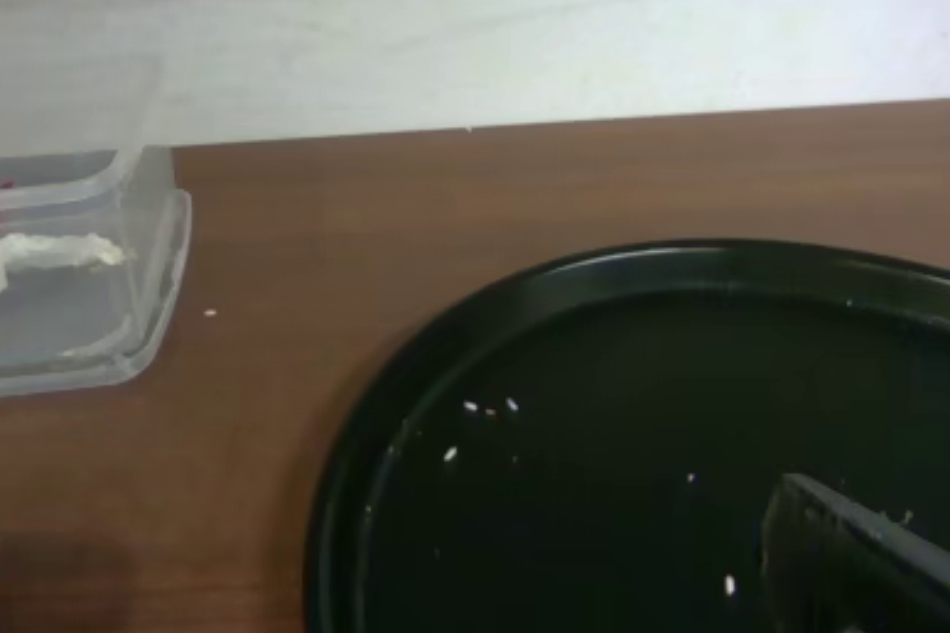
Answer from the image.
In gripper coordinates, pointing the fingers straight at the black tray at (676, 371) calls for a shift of 5 in to the right and 6 in down.
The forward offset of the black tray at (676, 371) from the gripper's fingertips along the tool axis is 9 in.
